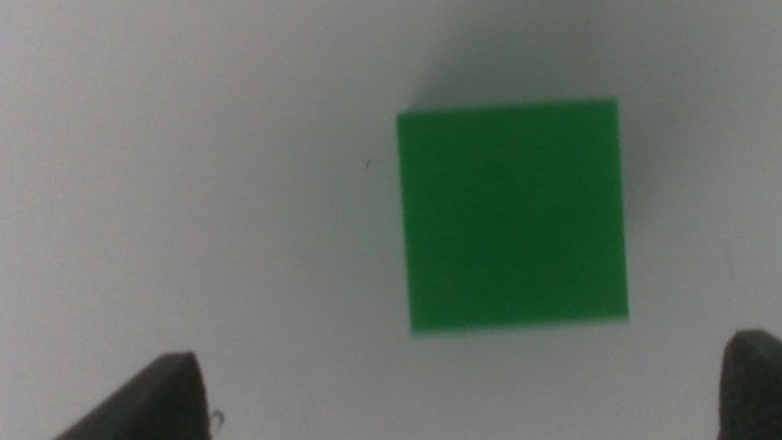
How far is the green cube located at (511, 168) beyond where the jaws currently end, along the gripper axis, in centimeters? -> 6.7 centimeters.
